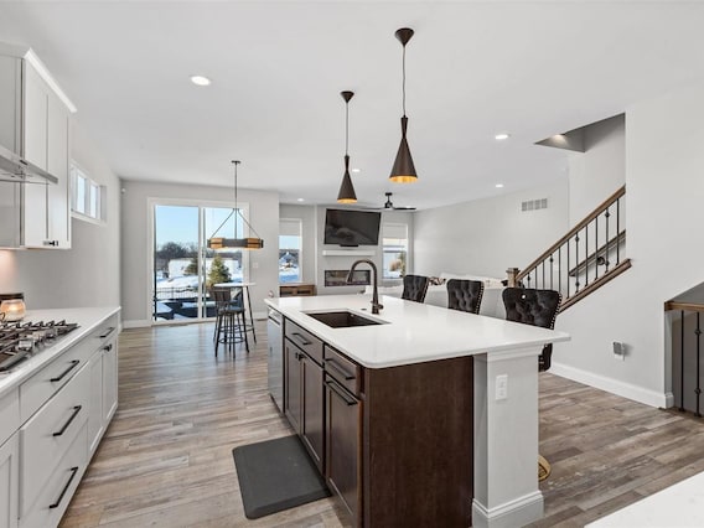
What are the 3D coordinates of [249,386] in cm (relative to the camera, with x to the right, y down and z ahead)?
(-108, 129, 391)

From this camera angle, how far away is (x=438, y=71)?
281 centimetres

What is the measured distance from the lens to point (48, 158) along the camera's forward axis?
243 cm

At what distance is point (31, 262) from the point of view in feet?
9.88

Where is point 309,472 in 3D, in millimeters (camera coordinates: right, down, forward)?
(-267, 1310, 2308)

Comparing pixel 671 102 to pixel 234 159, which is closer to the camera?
pixel 671 102

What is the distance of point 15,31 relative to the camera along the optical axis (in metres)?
2.32

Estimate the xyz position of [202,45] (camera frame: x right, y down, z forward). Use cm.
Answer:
(-101, -148, 250)

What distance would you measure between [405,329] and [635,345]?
8.84ft

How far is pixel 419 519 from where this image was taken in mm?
1706

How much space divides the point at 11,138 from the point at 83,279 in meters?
2.76

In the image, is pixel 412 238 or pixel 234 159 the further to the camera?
pixel 412 238

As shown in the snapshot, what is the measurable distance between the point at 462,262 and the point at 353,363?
8.25 m

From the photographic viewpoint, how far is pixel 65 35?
7.77 ft

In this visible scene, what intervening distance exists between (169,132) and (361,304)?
118 inches

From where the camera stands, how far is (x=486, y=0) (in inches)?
80.4

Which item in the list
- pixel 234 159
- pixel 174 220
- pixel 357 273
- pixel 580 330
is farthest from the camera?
pixel 357 273

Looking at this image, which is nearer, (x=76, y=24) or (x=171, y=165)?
(x=76, y=24)

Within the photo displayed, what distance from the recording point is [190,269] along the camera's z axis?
7.43m

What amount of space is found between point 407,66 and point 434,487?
273cm

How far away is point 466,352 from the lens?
1690 mm

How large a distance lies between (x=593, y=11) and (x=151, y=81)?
124 inches

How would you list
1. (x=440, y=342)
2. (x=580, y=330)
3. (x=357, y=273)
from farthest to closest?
(x=357, y=273)
(x=580, y=330)
(x=440, y=342)
